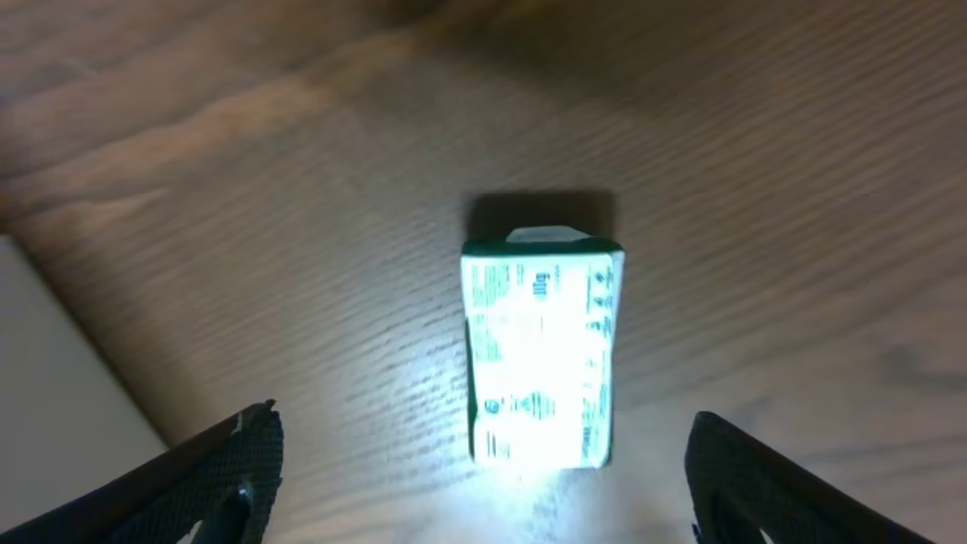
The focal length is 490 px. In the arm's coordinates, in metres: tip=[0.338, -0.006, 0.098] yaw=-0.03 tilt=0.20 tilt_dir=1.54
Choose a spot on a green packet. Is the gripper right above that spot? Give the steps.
Green packet: at (541, 277)
Going straight down, the gripper lands at: (480, 318)
Offset right in the picture: about 0.021 m
Offset up in the picture: about 0.016 m
Picture right, in the arm's axes = (cos(yaw), sin(yaw)) = (cos(-0.03), sin(-0.03)) = (1.000, -0.030)
Picture up, in the arm's axes = (-sin(yaw), cos(yaw)) = (0.030, 1.000)
Move = offset right * picture right + offset up * picture up = 0.021 * (1.000, -0.030) + 0.016 * (0.030, 1.000) = (0.021, 0.015) m
Target = tip + move = (0.338, -0.006) + (0.021, 0.015) = (0.359, 0.009) m
Length of the move = sqrt(0.021^2 + 0.015^2) = 0.026 m
Lined up (within 0.02 m)? 0.026 >= 0.02, so no
